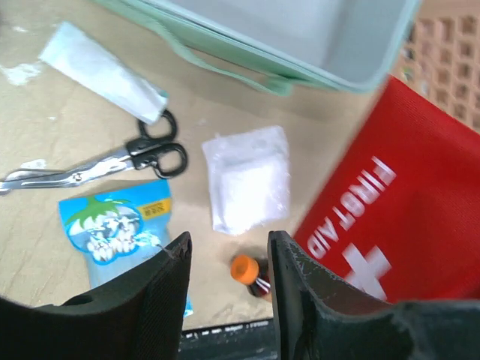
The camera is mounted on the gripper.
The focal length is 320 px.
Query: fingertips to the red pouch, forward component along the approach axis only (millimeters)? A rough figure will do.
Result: 12 mm.
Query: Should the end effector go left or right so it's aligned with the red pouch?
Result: Right.
